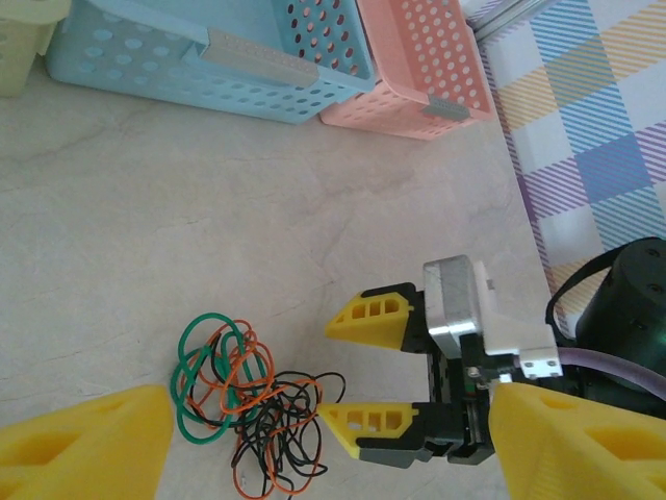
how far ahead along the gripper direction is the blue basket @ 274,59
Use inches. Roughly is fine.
Along the gripper's pointing direction, the blue basket @ 274,59 lies ahead of the fingertips by 8 in.
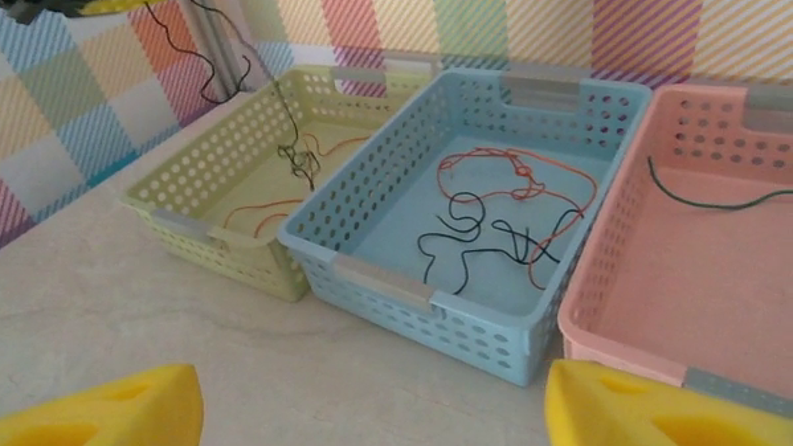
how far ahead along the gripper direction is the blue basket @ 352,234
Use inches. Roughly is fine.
Along the gripper's pointing direction, the blue basket @ 352,234 lies ahead of the fingertips by 14 in.
